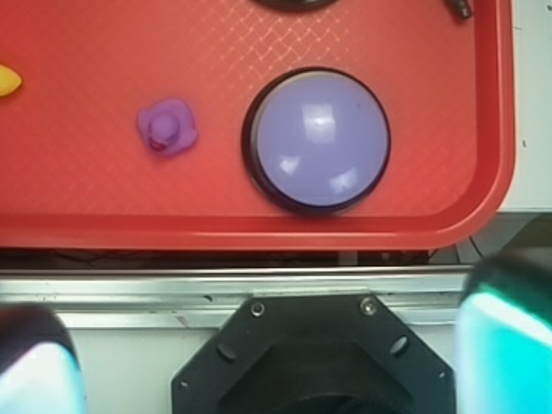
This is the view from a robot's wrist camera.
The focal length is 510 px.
Where in the image can you see a red tray? Answer: [110, 194]
What depth would a depth sensor at the camera report for the small purple duck? Tell me briefly. Answer: It's about 28.5 centimetres away.
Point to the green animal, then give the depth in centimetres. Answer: I can't tell, because I don't see any green animal.
dist the surface at [472, 171] to the blue-purple button at [318, 140]? Tell me briefly. Answer: That's roughly 10.3 centimetres.
How far away does the surface at [276, 343] sit from the point where this was shot? Tell me briefly. Answer: That's 28.9 centimetres.
